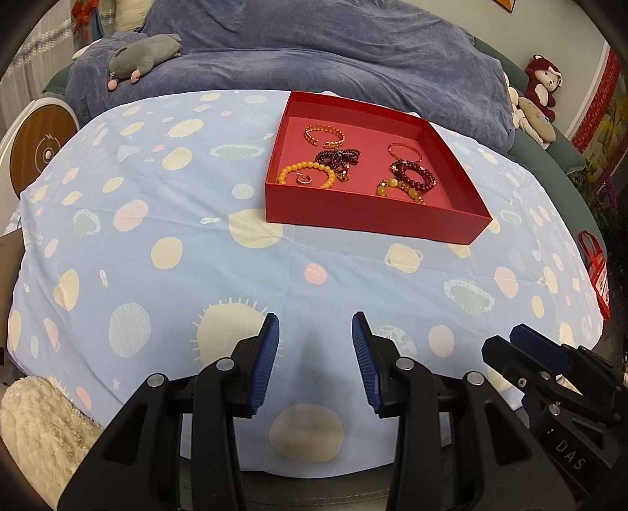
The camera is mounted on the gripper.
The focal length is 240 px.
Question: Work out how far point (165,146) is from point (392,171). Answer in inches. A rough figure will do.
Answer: approximately 13 inches

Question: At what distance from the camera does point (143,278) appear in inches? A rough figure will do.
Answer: approximately 7 inches

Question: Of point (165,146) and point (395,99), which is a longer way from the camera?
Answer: point (395,99)

